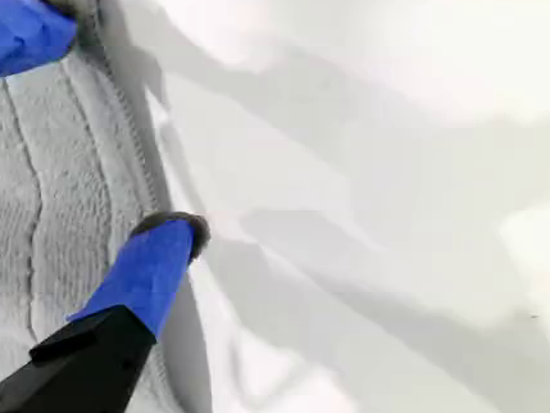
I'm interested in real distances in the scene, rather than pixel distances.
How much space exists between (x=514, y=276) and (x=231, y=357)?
8.3 cm

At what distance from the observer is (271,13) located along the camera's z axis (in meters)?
0.117

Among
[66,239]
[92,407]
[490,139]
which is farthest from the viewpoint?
[66,239]

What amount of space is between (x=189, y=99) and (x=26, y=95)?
1.76 inches

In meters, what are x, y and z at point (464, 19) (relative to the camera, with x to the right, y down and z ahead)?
(0.034, -0.033, 0.105)

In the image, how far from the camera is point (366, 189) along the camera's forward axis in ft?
0.429

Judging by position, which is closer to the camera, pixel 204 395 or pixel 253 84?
pixel 253 84

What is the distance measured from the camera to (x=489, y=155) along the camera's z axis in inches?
4.60

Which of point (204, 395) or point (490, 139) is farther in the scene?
point (204, 395)

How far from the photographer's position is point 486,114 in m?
0.113

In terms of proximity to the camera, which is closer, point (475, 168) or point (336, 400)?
point (475, 168)

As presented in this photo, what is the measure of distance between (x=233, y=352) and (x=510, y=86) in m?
0.107

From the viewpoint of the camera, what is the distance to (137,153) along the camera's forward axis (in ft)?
0.477

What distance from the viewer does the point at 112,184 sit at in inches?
5.74

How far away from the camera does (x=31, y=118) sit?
0.145 metres

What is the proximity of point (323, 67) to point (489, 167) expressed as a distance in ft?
0.125

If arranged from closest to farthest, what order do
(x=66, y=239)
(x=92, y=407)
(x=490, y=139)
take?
(x=92, y=407)
(x=490, y=139)
(x=66, y=239)

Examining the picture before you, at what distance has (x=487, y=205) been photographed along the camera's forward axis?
0.123 meters

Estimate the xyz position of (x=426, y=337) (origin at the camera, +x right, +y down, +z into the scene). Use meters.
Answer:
(0.036, 0.032, 0.146)

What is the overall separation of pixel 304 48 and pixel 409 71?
22 millimetres

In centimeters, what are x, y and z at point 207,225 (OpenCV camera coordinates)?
(-1.8, 0.5, 14.9)

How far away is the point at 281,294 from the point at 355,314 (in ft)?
0.065

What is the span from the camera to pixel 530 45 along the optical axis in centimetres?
10.2
